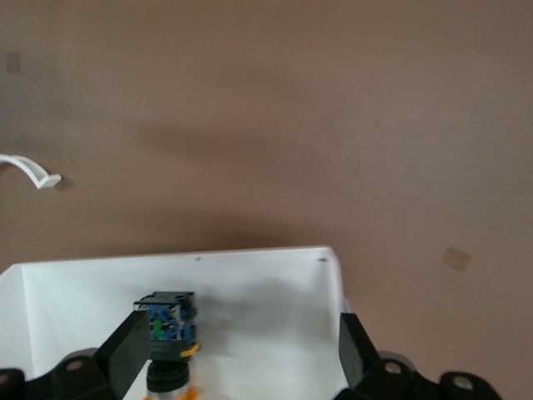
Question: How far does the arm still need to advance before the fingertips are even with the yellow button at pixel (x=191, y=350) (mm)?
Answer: Approximately 68 mm.

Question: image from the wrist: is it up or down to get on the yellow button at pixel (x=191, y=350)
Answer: Down.

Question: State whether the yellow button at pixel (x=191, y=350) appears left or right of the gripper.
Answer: Left.

